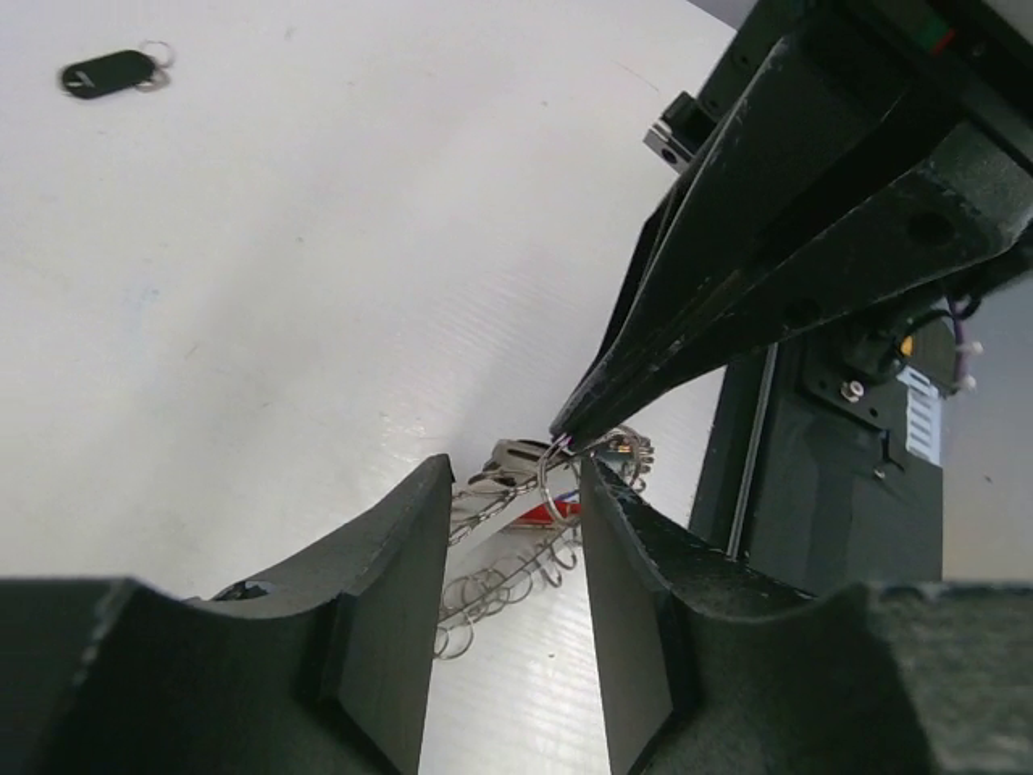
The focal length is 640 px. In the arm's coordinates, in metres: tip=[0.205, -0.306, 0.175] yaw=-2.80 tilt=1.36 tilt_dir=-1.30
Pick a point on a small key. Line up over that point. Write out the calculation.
Small key: pixel (91, 79)
Spot straight below the gripper: (477, 509)
Offset right in the image ≈ -0.193 m
Offset up in the image ≈ 0.254 m
Image right, in the arm's axes = (cos(yaw), sin(yaw)) = (cos(-2.80), sin(-2.80)) = (-0.942, -0.335)
Image up, in the arm's axes = (-sin(yaw), cos(yaw)) = (0.335, -0.942)
Move = offset right * image right + offset up * image up = -0.193 * (-0.942, -0.335) + 0.254 * (0.335, -0.942) = (0.267, -0.175) m
Goal = tip + move = (0.205, -0.306) + (0.267, -0.175) = (0.472, -0.481) m
Distance to move = sqrt(0.267^2 + (-0.175)^2) = 0.319 m
Already lined up (within 0.02 m)? 0.319 >= 0.02, so no
